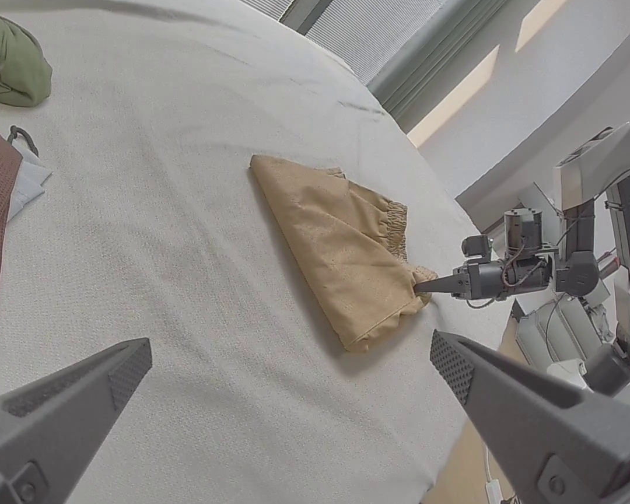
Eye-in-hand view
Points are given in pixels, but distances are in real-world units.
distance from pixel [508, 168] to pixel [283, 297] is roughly 2326 millimetres
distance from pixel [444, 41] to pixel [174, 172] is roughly 2090 millimetres
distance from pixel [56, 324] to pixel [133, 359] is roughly 129 millimetres
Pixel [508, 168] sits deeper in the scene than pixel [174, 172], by 1711 millimetres.
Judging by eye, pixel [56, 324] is 152 millimetres from the camera.
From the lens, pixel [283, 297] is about 303 millimetres away.
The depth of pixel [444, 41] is 1599 millimetres.
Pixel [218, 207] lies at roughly 303 millimetres from the camera.
